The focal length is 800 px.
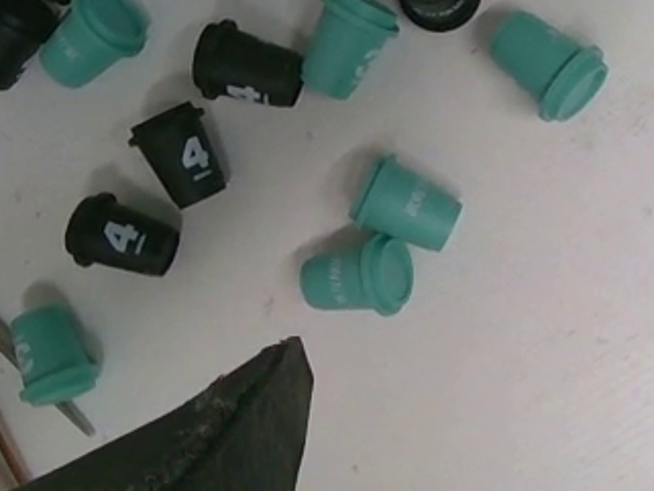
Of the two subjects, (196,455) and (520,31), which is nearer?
(196,455)

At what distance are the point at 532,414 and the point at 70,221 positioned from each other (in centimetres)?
23.0

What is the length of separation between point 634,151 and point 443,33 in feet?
0.325

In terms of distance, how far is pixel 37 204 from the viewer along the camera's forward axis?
1.405 ft

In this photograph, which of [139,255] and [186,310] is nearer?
[139,255]

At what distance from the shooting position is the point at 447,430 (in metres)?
0.372

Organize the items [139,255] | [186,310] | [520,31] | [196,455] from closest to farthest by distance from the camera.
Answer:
[196,455]
[520,31]
[139,255]
[186,310]

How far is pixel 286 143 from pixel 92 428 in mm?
183

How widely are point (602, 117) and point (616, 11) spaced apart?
4.5cm

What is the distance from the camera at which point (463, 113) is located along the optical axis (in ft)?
1.151

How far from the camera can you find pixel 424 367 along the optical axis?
1.220ft

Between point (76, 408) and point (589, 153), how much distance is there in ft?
0.951

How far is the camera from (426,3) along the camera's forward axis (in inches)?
12.39

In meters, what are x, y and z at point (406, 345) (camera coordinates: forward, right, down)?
(0.373, 0.038, 0.047)

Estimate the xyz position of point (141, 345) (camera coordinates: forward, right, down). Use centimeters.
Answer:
(41.9, -9.1, 5.0)

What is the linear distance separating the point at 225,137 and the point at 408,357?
13.6 centimetres

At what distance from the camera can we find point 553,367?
35.2 centimetres

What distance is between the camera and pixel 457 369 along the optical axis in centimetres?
36.7

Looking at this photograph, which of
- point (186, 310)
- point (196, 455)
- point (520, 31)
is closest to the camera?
point (196, 455)

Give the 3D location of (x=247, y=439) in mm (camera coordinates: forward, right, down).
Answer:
(111, -10, 26)

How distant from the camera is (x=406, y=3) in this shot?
0.329 m

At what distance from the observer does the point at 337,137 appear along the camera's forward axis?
0.372 meters

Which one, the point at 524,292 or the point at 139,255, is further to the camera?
the point at 139,255
